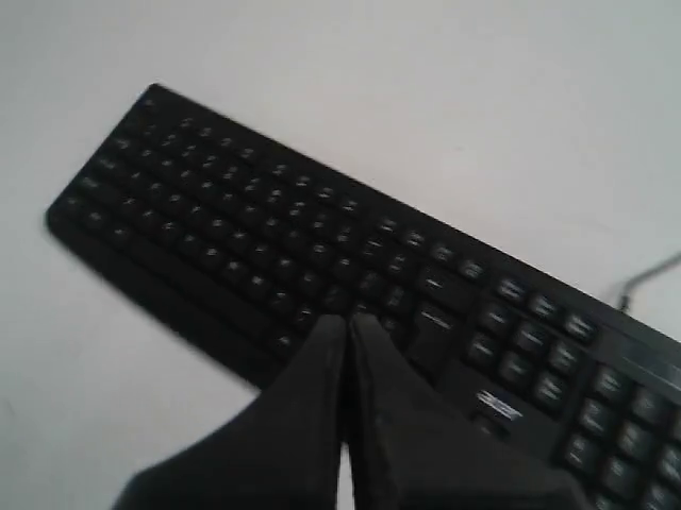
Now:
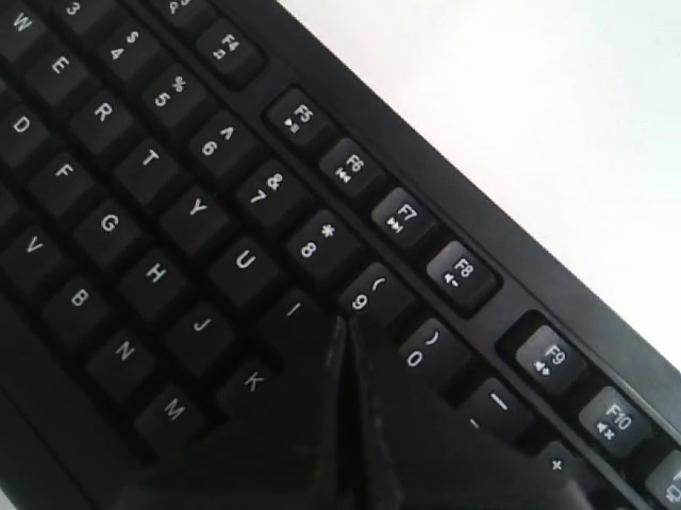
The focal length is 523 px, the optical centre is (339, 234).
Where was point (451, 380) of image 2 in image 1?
[356, 246]
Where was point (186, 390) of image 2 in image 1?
[259, 274]
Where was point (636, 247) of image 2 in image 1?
[430, 196]
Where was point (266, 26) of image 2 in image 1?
[266, 146]
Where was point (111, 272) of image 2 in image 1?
[222, 242]
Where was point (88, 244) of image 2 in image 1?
[212, 235]
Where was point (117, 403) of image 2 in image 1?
[233, 285]
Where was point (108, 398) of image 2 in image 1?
[229, 285]
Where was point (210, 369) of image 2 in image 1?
[266, 264]
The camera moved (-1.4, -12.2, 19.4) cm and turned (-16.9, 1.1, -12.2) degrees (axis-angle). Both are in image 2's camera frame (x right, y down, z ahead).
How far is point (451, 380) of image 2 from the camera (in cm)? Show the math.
Same point in image 1: (356, 246)
Lens distortion: small
With the camera's turn undone = (356, 246) rotated by (16.9, -1.1, 12.2) degrees = (360, 92)
Disparity in y = 92 − 380 = -288 px
Pixels from centre = 92 − 234 = -142 px
Depth = (focal length × move down − pixels from centre × move ahead) ÷ disparity = (523 × (-12.2) − (-142) × 19.4) ÷ (-288) = (-6380.6 − (-2754.8)) ÷ (-288) = -3625.8 ÷ (-288) = 12.6 cm
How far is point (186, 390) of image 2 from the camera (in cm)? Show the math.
Same point in image 1: (259, 274)
Lens distortion: small
With the camera's turn undone = (259, 274) rotated by (16.9, -1.1, 12.2) degrees = (256, 99)
Disparity in y = 99 − 390 = -291 px
Pixels from centre = 99 − 234 = -135 px
Depth = (focal length × move down − pixels from centre × move ahead) ÷ disparity = (523 × (-12.2) − (-135) × 19.4) ÷ (-291) = (-6380.6 − (-2619)) ÷ (-291) = -3761.6 ÷ (-291) = 12.9 cm
